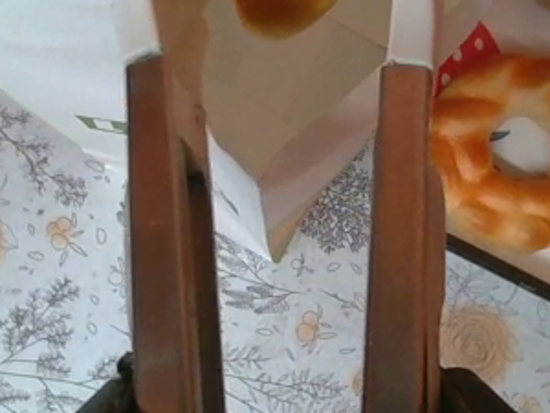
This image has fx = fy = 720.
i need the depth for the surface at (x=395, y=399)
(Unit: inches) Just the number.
3.2
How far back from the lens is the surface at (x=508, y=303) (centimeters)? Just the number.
38.9
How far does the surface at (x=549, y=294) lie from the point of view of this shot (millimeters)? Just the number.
379
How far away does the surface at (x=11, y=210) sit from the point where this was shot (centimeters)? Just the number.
39.0
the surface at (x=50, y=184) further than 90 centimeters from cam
No
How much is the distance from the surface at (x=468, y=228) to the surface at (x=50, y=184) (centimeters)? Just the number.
22.5
